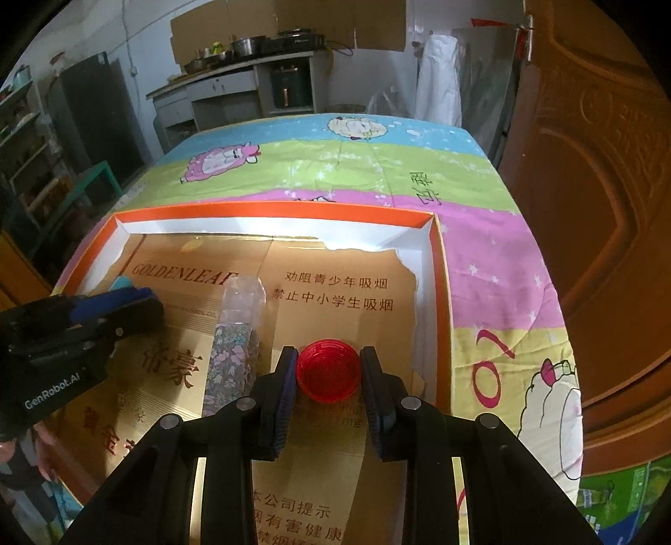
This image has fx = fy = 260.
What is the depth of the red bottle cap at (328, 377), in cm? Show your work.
Real size: about 3.1 cm
Endpoints: (328, 338), (328, 404)
Size in the image = 404 - 338 = 66 px
Distance from the camera = focal length * real size / size in the image = 260 * 3.1 / 66 = 12.2 cm
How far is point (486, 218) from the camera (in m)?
0.197
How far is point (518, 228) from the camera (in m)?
0.189
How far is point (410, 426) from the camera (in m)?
0.067
